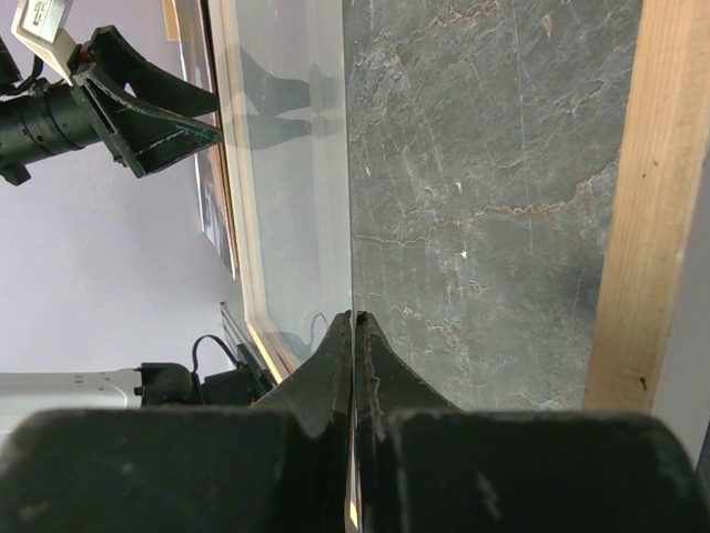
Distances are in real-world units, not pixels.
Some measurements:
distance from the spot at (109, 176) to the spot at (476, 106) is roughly 0.818 meters
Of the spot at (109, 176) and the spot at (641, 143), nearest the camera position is the spot at (641, 143).
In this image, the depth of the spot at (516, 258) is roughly 0.146 meters.
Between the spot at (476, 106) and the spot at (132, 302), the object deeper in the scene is the spot at (132, 302).
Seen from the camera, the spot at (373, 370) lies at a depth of 0.096 meters.
